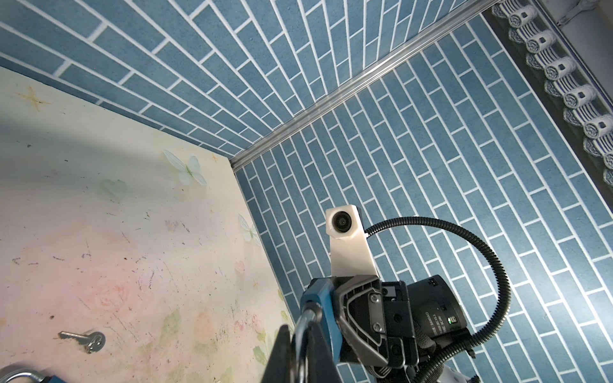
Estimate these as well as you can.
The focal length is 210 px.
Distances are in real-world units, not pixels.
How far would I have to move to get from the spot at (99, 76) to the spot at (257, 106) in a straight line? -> 31.8 centimetres or so.
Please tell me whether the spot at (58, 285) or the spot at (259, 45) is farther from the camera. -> The spot at (259, 45), by depth.
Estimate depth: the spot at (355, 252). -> 21.1 centimetres from the camera.
